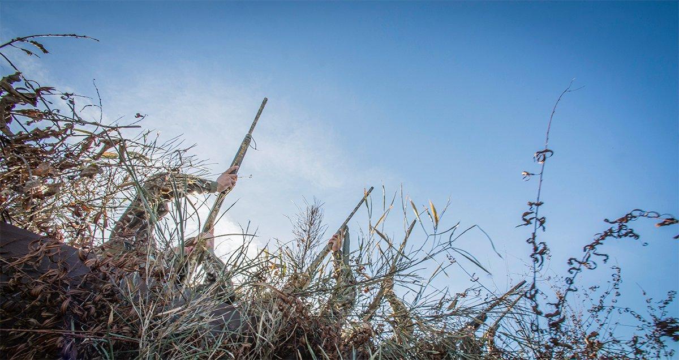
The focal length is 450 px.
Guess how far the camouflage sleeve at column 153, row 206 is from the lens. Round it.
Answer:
It's about 209 centimetres away.
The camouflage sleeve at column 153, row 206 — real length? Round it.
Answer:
55 centimetres, roughly.
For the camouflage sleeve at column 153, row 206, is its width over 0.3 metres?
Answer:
No.
